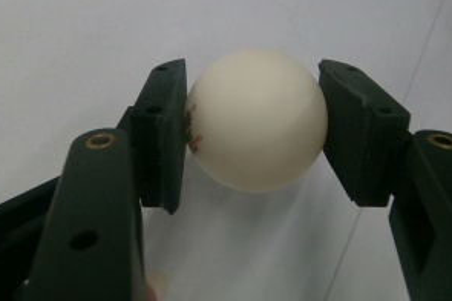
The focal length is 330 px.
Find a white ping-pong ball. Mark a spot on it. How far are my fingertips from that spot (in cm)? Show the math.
Where the fingertips would meet: pixel (245, 102), depth ≈ 10.8 cm
White ping-pong ball: pixel (256, 119), depth ≈ 7.9 cm
Forward = object depth - fingertip depth = 7.9 - 10.8 = -2.9 cm
Right of the fingertips ≈ 0.1 cm
Down from the fingertips ≈ 0.5 cm
Total distance = √(forward² + right² + down²) = √((-2.9)² + 0.1² + 0.5²) = 2.9 cm
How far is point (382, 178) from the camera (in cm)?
8.0
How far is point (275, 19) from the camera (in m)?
0.153
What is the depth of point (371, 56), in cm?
15.5
